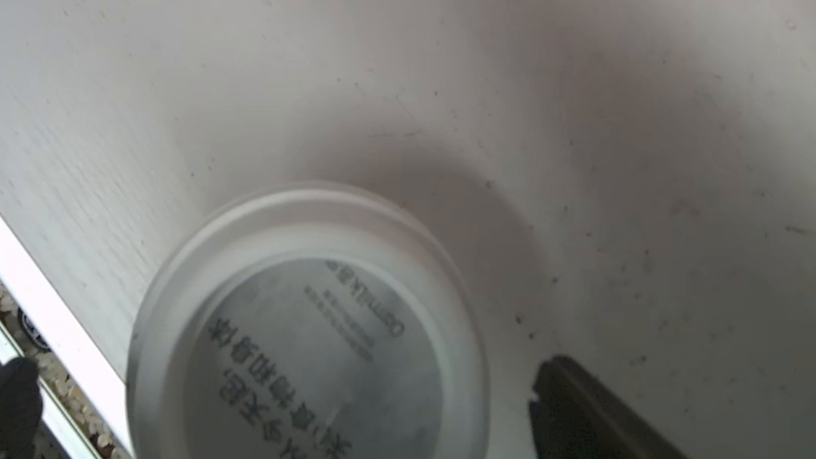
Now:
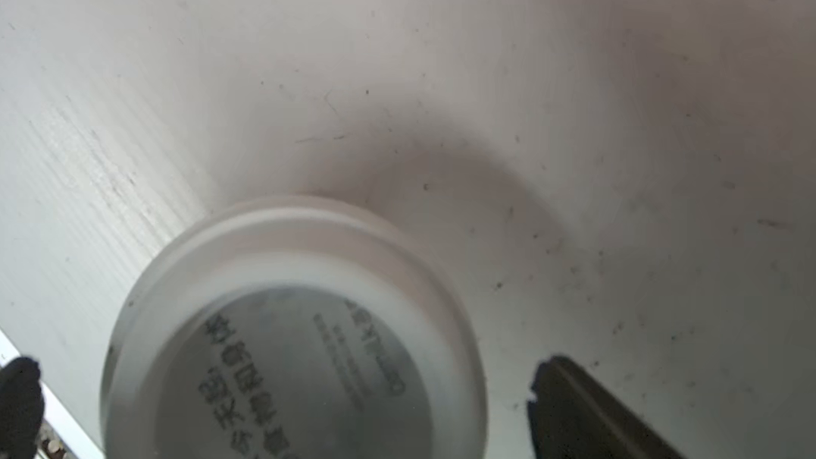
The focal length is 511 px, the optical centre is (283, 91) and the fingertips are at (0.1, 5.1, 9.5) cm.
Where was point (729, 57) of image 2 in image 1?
[755, 78]
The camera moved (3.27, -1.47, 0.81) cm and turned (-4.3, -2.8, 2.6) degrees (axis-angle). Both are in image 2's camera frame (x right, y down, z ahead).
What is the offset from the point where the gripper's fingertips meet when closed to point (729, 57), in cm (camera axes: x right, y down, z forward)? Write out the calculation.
Same point in image 1: (755, 78)
Lens distortion: small
Without the rotation = (755, 78) rotated by (4.3, 2.8, -2.6) degrees = (805, 15)
Shift in x = 805 - 729 = 76 px
Pixels from centre = 805 - 283 = 522 px
Depth = (focal length · move right - pixels from centre · move ahead) / shift = (511 · 3.27 - 522 · 0.81) / 76 = (1670.97 - 422.82) / 76 = 1248.15 / 76 = 16.4 cm
Right of the camera = (x - centre x) · depth / focal length = (729 - 283) · 16.4 / 511 = 14.3 cm
Down from the camera = (y - centre y) · depth / focal length = (57 - 91) · 16.4 / 511 = -1.1 cm
Offset = (right, down, depth) - fingertips = (14.3, -1.1, 16.4) - (0.1, 5.1, 9.5) = (14.2, -6.2, 6.9) cm
Between the fingers? no
